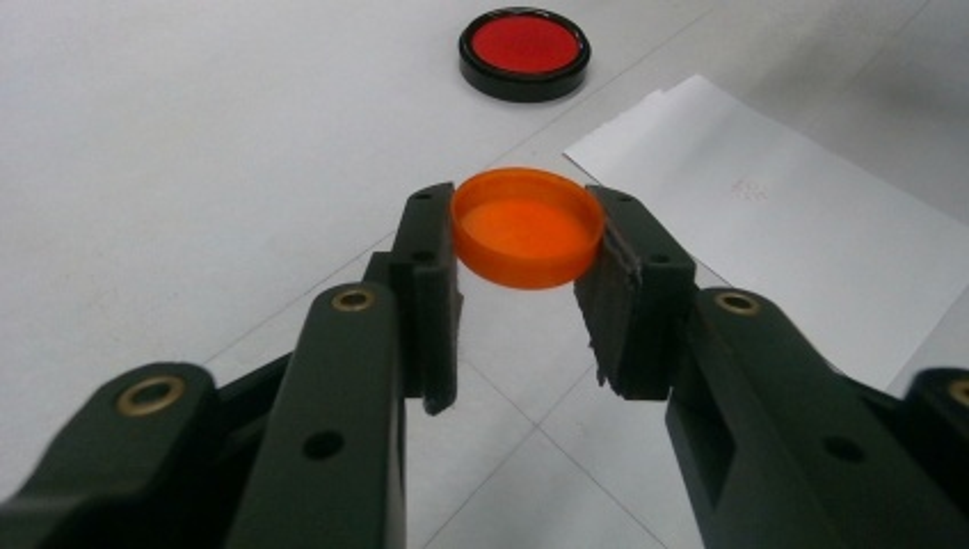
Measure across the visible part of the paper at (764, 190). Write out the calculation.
Actual size ~ 15.5 cm
Edge pixels: (647, 99), (936, 324)
Apparent size = sqrt((936 - 647)**2 + (324 - 99)**2) = 366 px
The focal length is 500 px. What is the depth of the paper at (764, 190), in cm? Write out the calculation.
Depth = focal length * actual size / apparent size = 500 * 15.5 / 366 = 21.2 cm
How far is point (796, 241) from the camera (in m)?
0.205
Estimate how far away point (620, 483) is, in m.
0.149
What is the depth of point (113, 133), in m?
0.228
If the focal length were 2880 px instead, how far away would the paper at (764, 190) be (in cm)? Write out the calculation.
Depth = focal length * actual size / apparent size = 2880 * 15.5 / 366 = 122.0 cm
